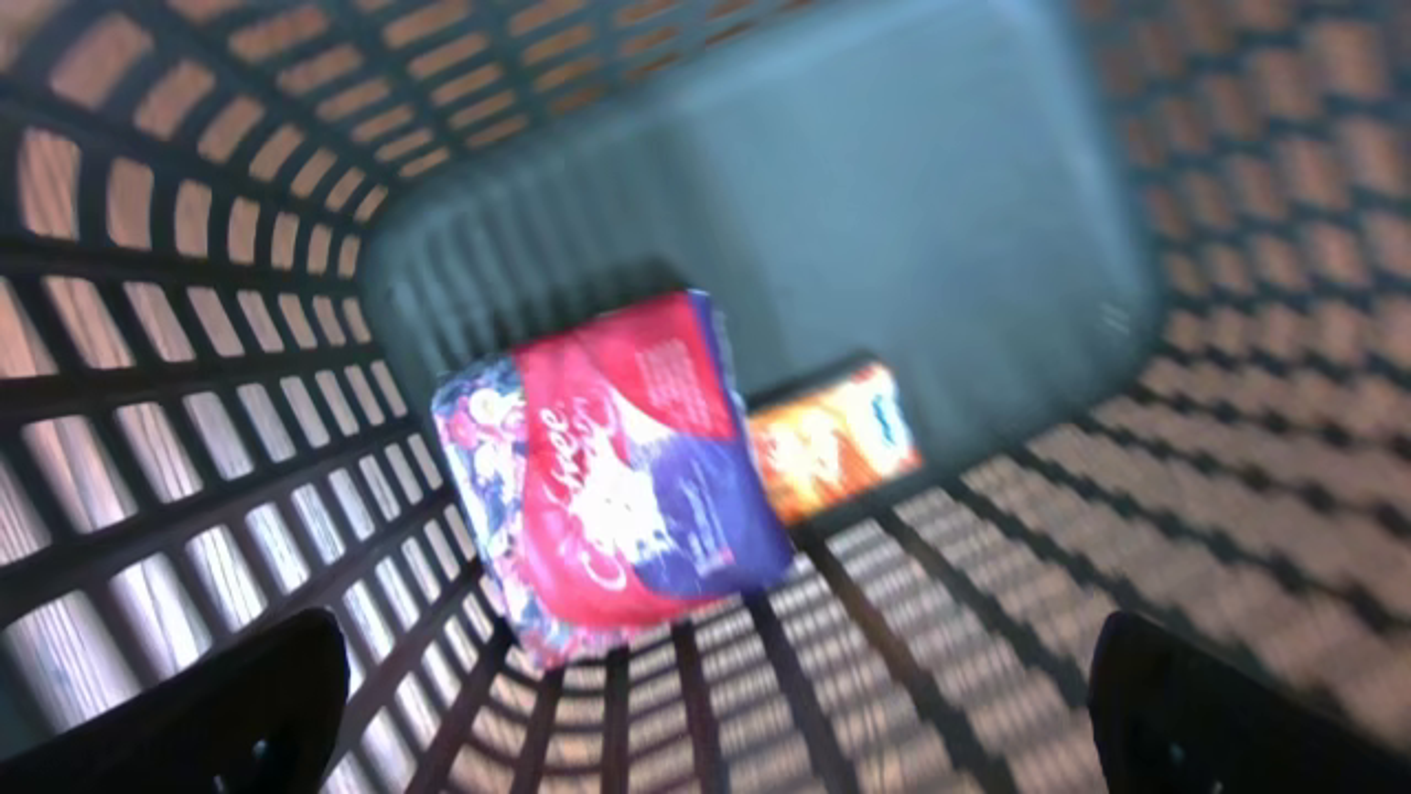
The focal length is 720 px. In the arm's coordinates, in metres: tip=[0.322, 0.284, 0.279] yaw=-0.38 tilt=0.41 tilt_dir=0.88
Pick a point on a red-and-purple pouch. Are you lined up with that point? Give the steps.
Red-and-purple pouch: at (607, 486)
Going straight down, the gripper lands at: (641, 449)
Offset right in the picture: about -0.013 m
Offset up in the picture: about -0.015 m
Picture right, in the arm's axes = (cos(yaw), sin(yaw)) = (cos(-0.38), sin(-0.38)) = (0.929, -0.371)
Picture up, in the arm's axes = (-sin(yaw), cos(yaw)) = (0.371, 0.929)
Move = offset right * picture right + offset up * picture up = -0.013 * (0.929, -0.371) + (-0.015) * (0.371, 0.929) = (-0.018, -0.009) m
Target = tip + move = (0.322, 0.284) + (-0.018, -0.009) = (0.304, 0.275) m
Length of the move = sqrt((-0.018)^2 + (-0.009)^2) = 0.02012 m
Lined up (within 0.02 m)? 0.02012 >= 0.02, so no
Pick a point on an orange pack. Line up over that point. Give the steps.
Orange pack: at (834, 442)
Going straight down, the gripper lands at: (641, 449)
Offset right in the picture: about 0.090 m
Offset up in the picture: about -0.003 m
Picture right, in the arm's axes = (cos(yaw), sin(yaw)) = (cos(-0.38), sin(-0.38)) = (0.929, -0.371)
Picture up, in the arm's axes = (-sin(yaw), cos(yaw)) = (0.371, 0.929)
Move = offset right * picture right + offset up * picture up = 0.090 * (0.929, -0.371) + (-0.003) * (0.371, 0.929) = (0.082, -0.036) m
Target = tip + move = (0.322, 0.284) + (0.082, -0.036) = (0.404, 0.248) m
Length of the move = sqrt(0.082^2 + (-0.036)^2) = 0.090 m
Lined up already (within 0.02 m)? 0.090 >= 0.02, so no
